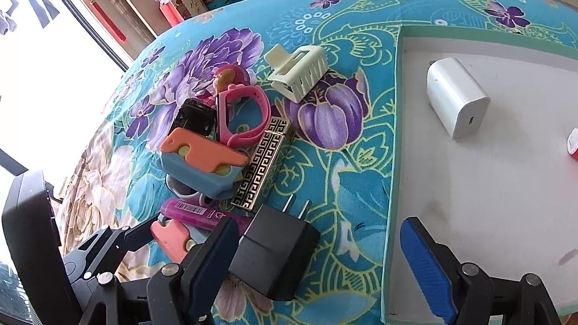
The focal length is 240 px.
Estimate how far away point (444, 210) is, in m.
0.138
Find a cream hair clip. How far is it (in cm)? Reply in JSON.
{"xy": [299, 73], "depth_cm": 19.9}
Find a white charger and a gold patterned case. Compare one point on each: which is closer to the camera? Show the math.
White charger: at (456, 98), depth ≈ 13.0 cm
Gold patterned case: at (263, 168), depth ≈ 17.7 cm
Comparison: 13.0 < 17.7
Closer to the camera: white charger
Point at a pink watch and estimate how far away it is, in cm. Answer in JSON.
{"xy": [243, 116], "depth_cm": 22.8}
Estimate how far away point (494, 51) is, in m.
0.176
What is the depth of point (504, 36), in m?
0.160
